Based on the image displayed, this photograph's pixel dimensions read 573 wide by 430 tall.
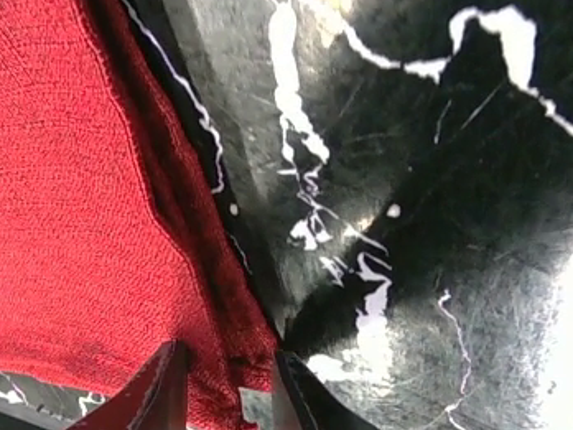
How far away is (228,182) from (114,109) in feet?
0.080

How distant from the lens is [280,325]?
144 millimetres

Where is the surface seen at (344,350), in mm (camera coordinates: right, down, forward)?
(13, 30, 140)

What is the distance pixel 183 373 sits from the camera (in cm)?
13.8

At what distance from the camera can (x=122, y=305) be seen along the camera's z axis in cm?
15.0

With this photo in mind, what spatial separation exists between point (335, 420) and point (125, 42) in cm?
7.0

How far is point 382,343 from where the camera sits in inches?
5.27

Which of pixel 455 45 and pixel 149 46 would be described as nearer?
pixel 455 45

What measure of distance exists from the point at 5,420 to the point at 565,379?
0.842ft

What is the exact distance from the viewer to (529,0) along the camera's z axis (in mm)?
82

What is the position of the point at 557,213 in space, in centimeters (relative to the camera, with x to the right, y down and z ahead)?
(4.0, 0.0, 9.9)

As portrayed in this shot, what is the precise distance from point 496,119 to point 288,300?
6.1 cm

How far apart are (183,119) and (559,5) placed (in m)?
0.062

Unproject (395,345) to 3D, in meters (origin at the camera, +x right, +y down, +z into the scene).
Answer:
(0.022, 0.027, 0.132)

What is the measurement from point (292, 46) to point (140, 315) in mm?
78

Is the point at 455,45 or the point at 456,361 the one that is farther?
the point at 456,361

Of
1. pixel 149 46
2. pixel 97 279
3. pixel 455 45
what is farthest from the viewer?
pixel 97 279

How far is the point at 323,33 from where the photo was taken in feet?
0.312

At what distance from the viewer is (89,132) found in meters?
0.121

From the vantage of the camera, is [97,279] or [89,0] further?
[97,279]

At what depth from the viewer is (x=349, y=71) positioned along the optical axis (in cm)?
9.7

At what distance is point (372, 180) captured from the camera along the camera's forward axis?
4.26 inches

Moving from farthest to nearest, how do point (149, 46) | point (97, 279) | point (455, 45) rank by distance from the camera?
point (97, 279)
point (149, 46)
point (455, 45)
